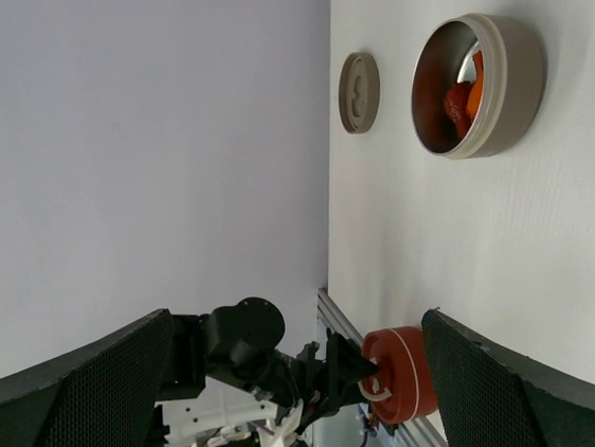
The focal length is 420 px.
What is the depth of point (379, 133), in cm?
59.5
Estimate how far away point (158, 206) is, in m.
0.828
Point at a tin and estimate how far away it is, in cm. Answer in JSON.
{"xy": [506, 64], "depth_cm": 30.3}
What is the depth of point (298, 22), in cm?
79.2
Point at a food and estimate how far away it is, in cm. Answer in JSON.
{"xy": [458, 104], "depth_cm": 38.0}
